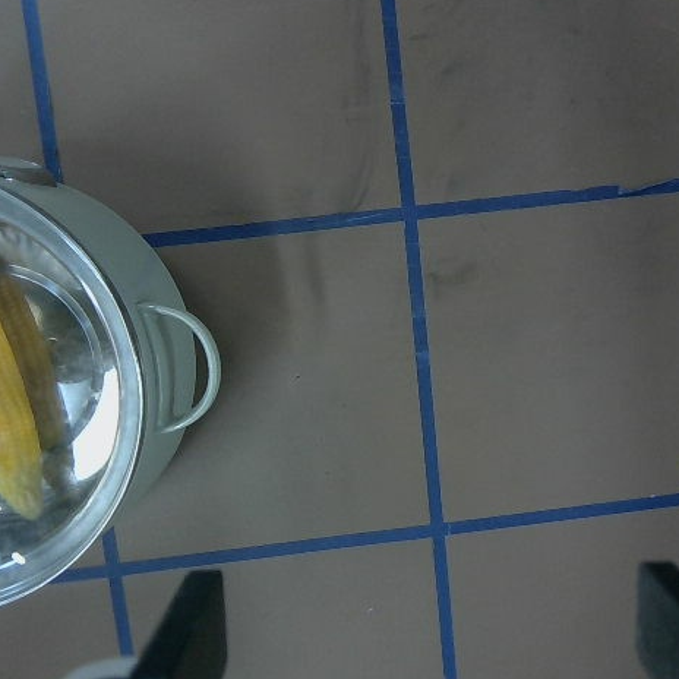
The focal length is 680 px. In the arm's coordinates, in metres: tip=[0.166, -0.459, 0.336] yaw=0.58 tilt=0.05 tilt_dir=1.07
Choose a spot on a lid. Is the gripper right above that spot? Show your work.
Lid: pixel (18, 337)
Where the gripper would land: (372, 377)
Offset right in the picture ≈ -0.221 m
Offset up in the picture ≈ 0.041 m
Picture right, in the arm's axes = (cos(yaw), sin(yaw)) = (cos(0.58), sin(0.58)) = (0.836, 0.548)
Picture up, in the arm's axes = (-sin(yaw), cos(yaw)) = (-0.548, 0.836)
Move = offset right · picture right + offset up · picture up = -0.221 · (0.836, 0.548) + 0.041 · (-0.548, 0.836) = (-0.207, -0.087) m
Goal = tip + move = (0.166, -0.459) + (-0.207, -0.087) = (-0.041, -0.546) m
Length of the move = √((-0.207)² + (-0.087)²) = 0.225 m
Lined up (within 0.02 m)? 0.225 ≥ 0.02, so no
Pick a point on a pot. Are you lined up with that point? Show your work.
Pot: pixel (116, 332)
Where the gripper would land: (372, 377)
Offset right in the picture ≈ -0.137 m
Offset up in the picture ≈ 0.047 m
Picture right, in the arm's axes = (cos(yaw), sin(yaw)) = (cos(0.58), sin(0.58)) = (0.836, 0.548)
Picture up, in the arm's axes = (-sin(yaw), cos(yaw)) = (-0.548, 0.836)
Move = offset right · picture right + offset up · picture up = -0.137 · (0.836, 0.548) + 0.047 · (-0.548, 0.836) = (-0.140, -0.036) m
Goal = tip + move = (0.166, -0.459) + (-0.140, -0.036) = (0.026, -0.495) m
Length of the move = √((-0.140)² + (-0.036)²) = 0.145 m
Lined up (within 0.02 m)? 0.145 ≥ 0.02, so no
